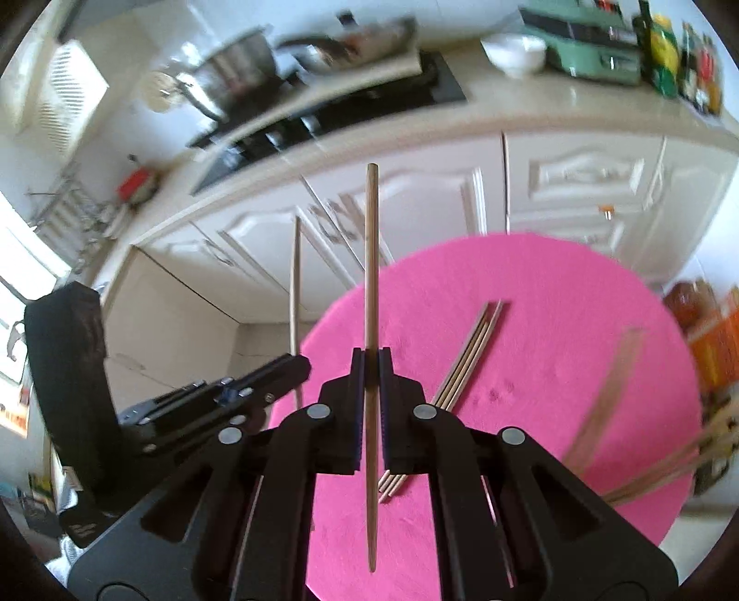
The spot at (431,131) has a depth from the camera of 43.4 cm.
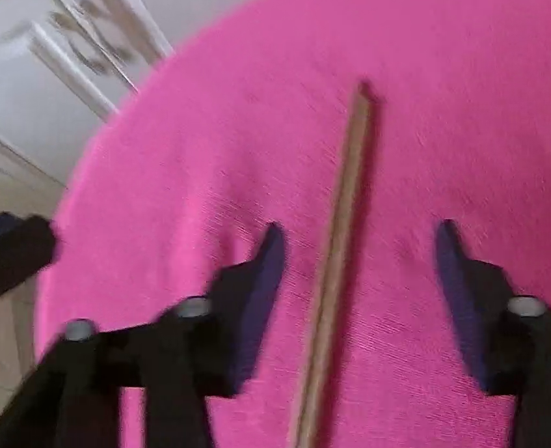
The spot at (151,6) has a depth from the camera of 46.9 cm.
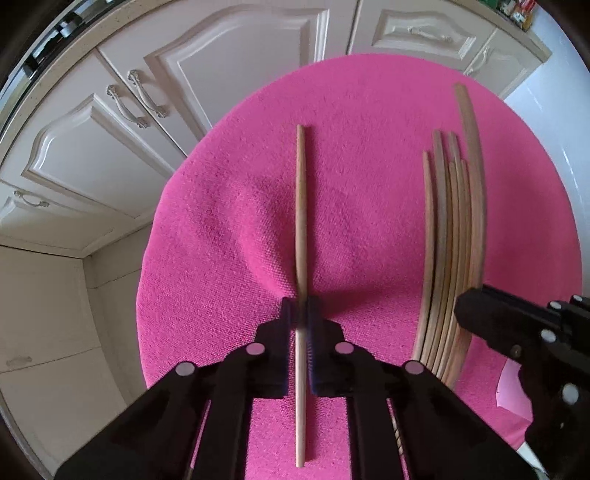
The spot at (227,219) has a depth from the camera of 12.9 cm.
